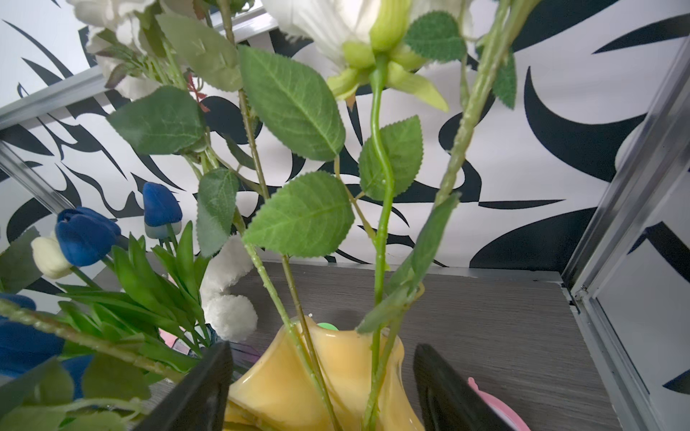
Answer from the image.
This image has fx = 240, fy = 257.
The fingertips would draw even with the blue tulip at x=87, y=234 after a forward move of 0.108 metres.
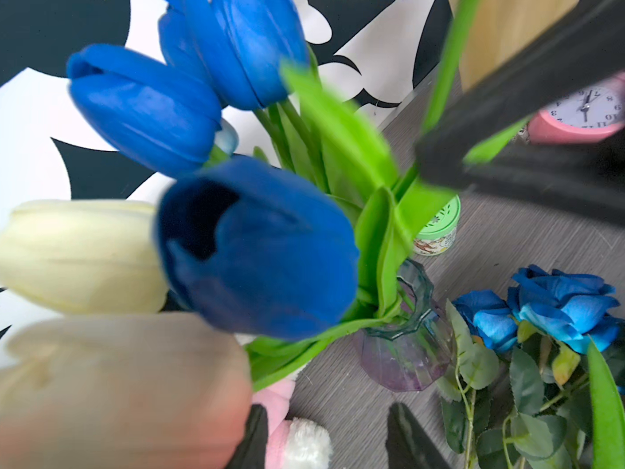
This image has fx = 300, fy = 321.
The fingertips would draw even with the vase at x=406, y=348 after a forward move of 0.106 metres.
